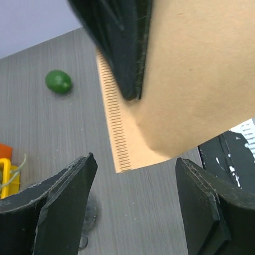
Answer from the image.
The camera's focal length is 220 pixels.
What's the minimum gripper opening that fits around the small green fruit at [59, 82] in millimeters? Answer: 78 mm.
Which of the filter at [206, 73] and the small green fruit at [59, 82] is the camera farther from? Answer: The small green fruit.
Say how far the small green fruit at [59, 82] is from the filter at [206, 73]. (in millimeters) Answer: 587 mm.
